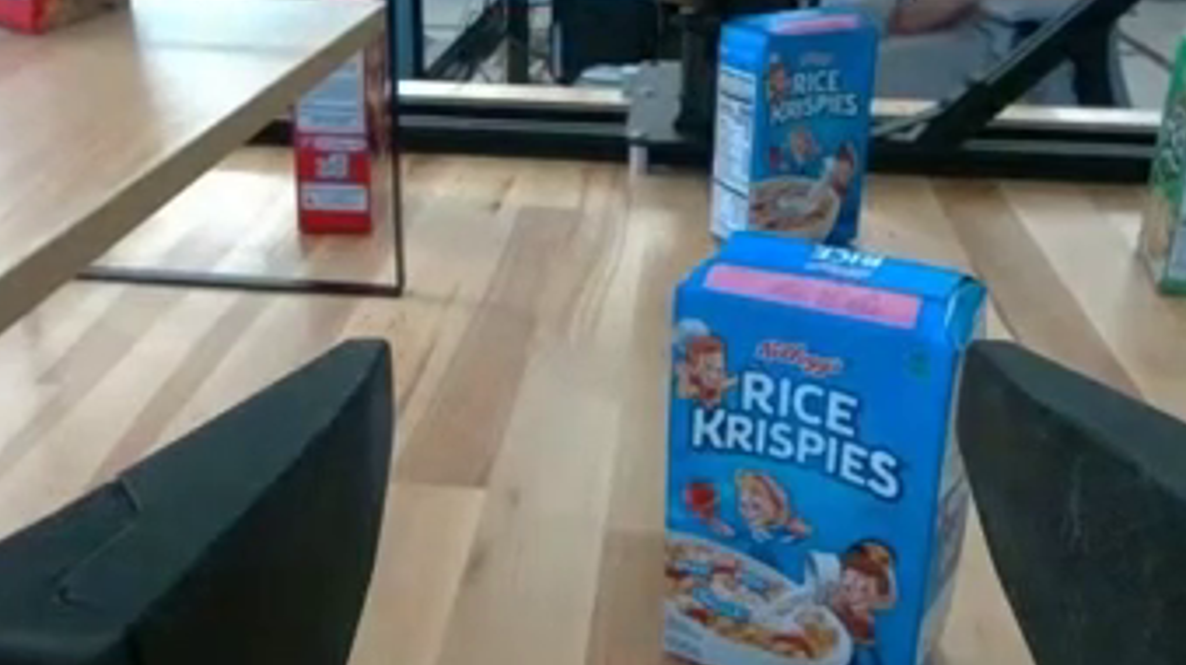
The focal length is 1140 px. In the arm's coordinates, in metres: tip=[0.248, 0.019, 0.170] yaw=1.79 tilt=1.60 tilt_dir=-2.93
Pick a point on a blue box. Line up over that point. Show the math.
Blue box: at (823, 477)
Where the gripper would land: below the image
Gap right in the image ≈ 0.050 m
Gap up in the image ≈ 0.157 m
Image right, in the arm's axes = (cos(yaw), sin(yaw)) = (cos(1.79), sin(1.79)) = (-0.217, 0.976)
Image up, in the arm's axes = (-sin(yaw), cos(yaw)) = (-0.976, -0.217)
Move = gap right * image right + gap up * image up = 0.050 * (-0.217, 0.976) + 0.157 * (-0.976, -0.217) = (-0.164, 0.015) m
New position = tip + move = (0.248, 0.019) + (-0.164, 0.015) = (0.084, 0.034) m
Length of the move = sqrt((-0.164)^2 + 0.015^2) = 0.165 m
Lined up already (within 0.02 m)? 0.165 >= 0.02, so no
